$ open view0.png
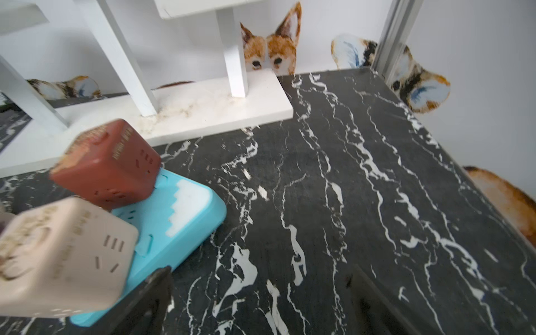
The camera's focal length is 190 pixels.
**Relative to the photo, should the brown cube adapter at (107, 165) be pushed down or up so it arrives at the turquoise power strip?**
down

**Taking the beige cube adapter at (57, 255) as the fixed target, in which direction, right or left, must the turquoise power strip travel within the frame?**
left

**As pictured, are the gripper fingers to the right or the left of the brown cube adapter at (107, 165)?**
right

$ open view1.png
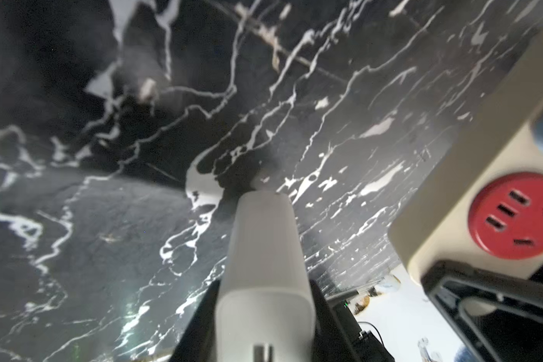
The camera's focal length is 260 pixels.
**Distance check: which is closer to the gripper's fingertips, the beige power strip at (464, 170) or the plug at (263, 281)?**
plug

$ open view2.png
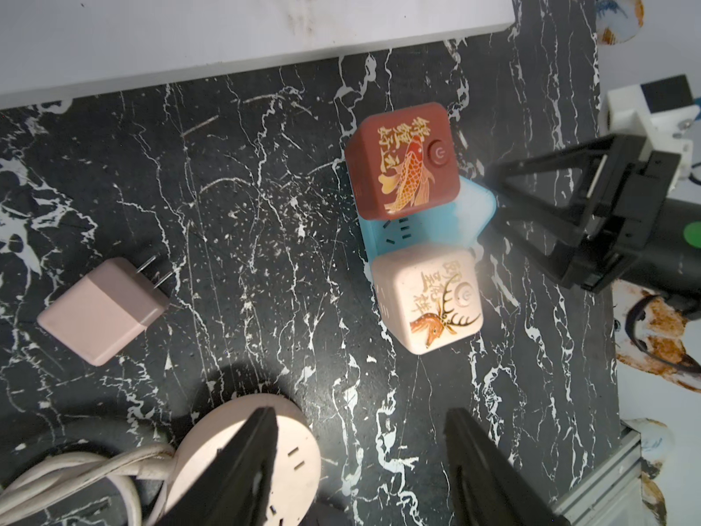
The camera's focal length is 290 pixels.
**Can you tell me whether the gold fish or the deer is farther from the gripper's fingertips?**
gold fish

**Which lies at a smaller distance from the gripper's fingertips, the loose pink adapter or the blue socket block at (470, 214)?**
loose pink adapter

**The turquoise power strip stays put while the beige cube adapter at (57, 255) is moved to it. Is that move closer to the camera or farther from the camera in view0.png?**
farther

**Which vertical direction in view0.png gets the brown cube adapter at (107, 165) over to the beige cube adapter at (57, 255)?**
down

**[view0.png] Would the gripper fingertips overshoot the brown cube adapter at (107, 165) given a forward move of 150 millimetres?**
yes

